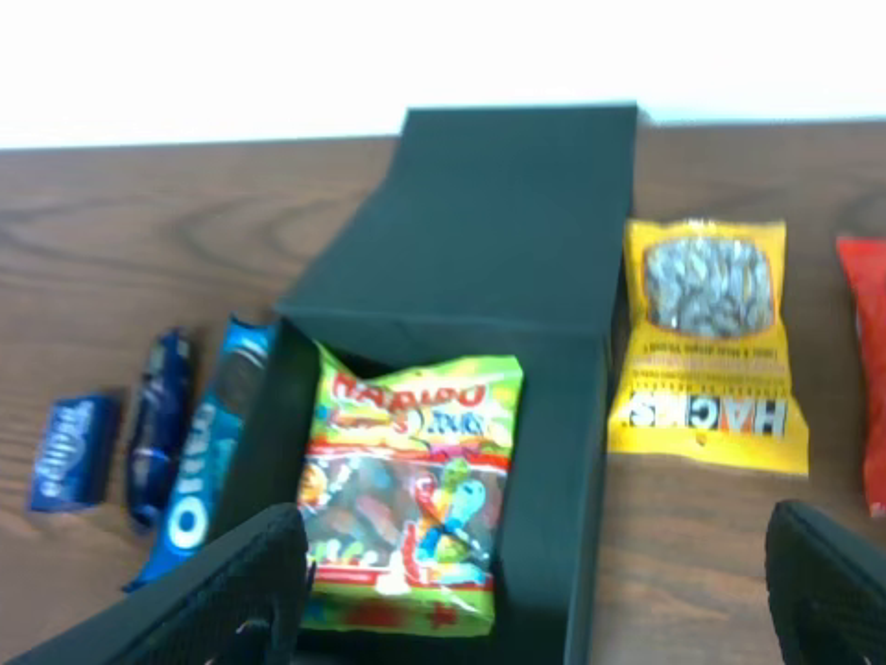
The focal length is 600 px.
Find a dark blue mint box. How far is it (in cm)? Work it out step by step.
Location: (72, 468)
Edges: (63, 510), (85, 396)
Size in the image = sqrt((85 - 63)^2 + (510 - 396)^2) = 116 px
Physical size: about 7.8 cm
Depth = focal length * physical size / size in the image = 600 * 7.8 / 116 = 40.3 cm
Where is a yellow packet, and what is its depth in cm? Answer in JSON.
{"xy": [707, 409], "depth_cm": 35.0}
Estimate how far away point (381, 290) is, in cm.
36.1
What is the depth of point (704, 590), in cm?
32.9
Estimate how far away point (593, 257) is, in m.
0.371
